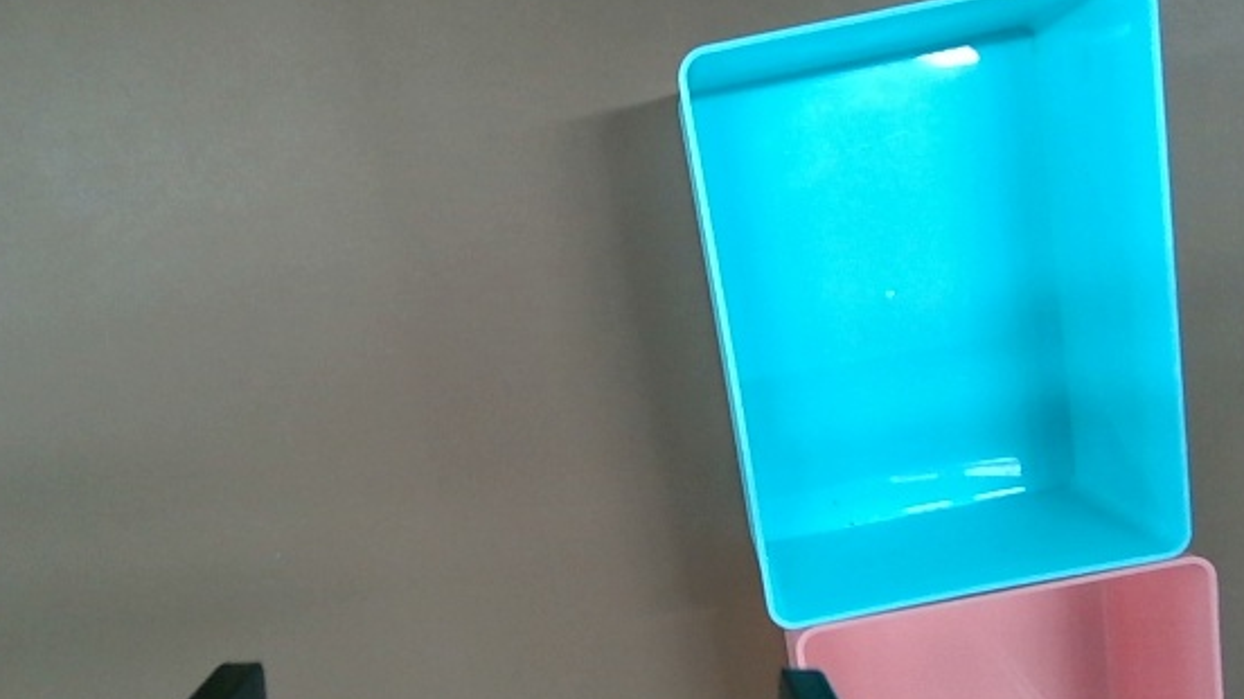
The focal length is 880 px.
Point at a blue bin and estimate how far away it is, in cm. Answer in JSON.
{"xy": [931, 181], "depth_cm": 54.4}
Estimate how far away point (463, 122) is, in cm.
53.8
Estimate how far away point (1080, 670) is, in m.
0.601
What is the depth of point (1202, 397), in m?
0.569
